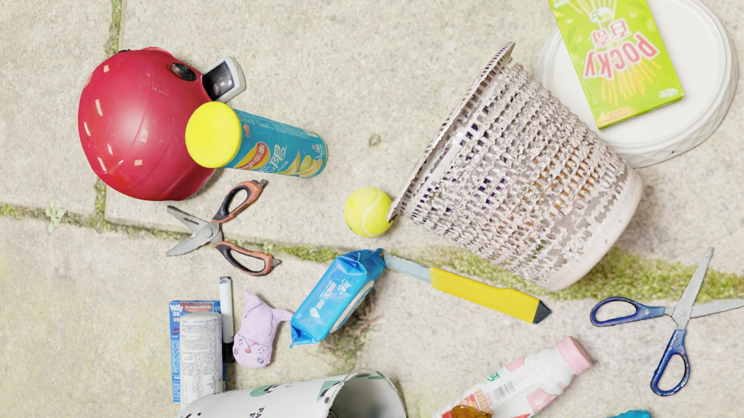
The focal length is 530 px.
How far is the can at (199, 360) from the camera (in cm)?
76.2
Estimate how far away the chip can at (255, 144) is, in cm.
66.6
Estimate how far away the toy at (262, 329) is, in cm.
76.9
